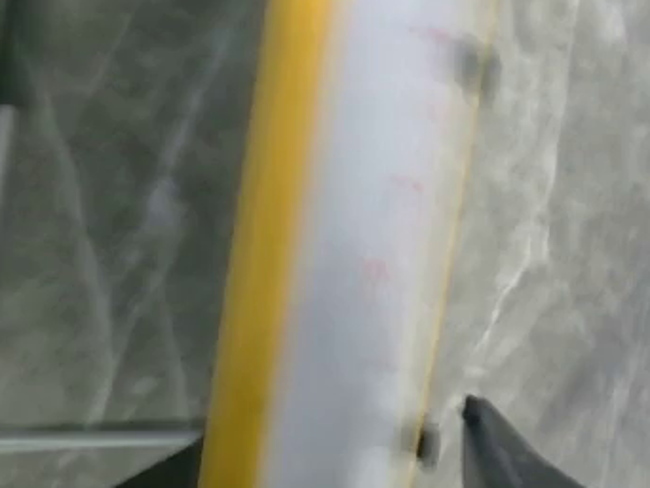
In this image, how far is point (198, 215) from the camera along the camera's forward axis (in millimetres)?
244

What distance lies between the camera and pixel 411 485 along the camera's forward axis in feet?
1.037

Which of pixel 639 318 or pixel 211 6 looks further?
pixel 639 318

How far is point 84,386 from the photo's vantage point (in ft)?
0.723

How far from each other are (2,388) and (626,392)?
37.7 centimetres

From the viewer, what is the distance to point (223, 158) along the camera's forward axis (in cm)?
25.0

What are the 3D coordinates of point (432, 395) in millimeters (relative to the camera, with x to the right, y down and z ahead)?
(48, 68, 325)

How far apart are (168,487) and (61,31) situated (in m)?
0.158

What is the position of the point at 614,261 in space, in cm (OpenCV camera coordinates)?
(17.4, 1.0, 43.2)

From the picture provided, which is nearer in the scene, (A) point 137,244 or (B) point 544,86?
(A) point 137,244

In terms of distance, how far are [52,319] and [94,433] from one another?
1.43 inches

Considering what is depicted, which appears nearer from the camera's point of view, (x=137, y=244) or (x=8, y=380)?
(x=8, y=380)

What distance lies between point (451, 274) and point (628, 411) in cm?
20.8

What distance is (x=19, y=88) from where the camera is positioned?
208mm

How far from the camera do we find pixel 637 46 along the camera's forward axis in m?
0.439

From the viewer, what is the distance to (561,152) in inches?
15.25

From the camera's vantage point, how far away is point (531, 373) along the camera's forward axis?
376 mm

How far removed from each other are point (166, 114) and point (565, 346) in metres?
0.261

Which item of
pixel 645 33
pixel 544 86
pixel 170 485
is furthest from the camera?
pixel 645 33

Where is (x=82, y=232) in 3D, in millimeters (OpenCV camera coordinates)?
(-68, -3, 220)

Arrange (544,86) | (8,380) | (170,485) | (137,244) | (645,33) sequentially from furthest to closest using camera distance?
(645,33) > (544,86) > (137,244) > (8,380) > (170,485)

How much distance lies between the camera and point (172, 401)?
0.784 feet

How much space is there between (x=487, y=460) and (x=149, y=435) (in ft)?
0.482
